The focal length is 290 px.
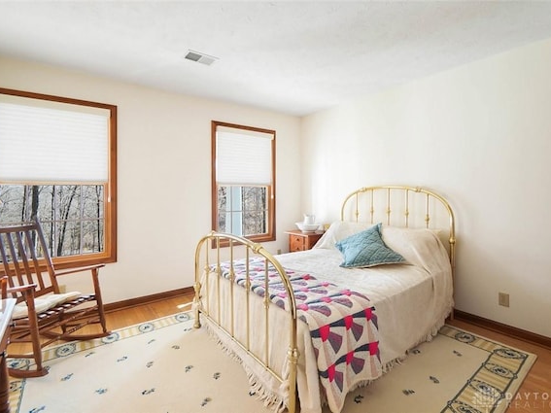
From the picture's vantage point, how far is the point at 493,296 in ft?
8.84

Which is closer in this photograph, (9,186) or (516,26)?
(516,26)

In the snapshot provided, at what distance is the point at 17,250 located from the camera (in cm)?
244

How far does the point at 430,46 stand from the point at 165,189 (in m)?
3.01

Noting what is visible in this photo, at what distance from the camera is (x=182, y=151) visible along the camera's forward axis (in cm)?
352

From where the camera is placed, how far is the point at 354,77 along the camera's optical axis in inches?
121

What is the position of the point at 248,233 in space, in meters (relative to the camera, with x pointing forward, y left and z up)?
(4.26, 0.41, -0.40)

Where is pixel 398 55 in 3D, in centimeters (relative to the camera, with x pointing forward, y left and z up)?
(260, -110, 134)

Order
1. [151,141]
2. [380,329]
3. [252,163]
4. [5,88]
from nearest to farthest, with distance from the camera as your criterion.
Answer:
[380,329], [5,88], [151,141], [252,163]

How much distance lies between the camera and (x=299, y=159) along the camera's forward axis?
4674 millimetres

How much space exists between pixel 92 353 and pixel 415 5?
3.42m

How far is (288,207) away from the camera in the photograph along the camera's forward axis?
455cm

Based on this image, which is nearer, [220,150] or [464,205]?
[464,205]

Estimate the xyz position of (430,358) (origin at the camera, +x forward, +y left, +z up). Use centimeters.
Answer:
(220, -117, -114)

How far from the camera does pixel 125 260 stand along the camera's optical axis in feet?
10.3

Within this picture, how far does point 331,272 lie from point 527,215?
170 cm

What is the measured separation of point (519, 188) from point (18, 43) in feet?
14.2

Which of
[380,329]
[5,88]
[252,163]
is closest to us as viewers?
[380,329]

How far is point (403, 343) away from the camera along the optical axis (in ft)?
6.92

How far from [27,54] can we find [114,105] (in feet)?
2.51

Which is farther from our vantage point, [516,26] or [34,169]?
[34,169]

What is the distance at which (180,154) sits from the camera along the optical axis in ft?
11.5

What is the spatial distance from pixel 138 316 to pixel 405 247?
274 cm
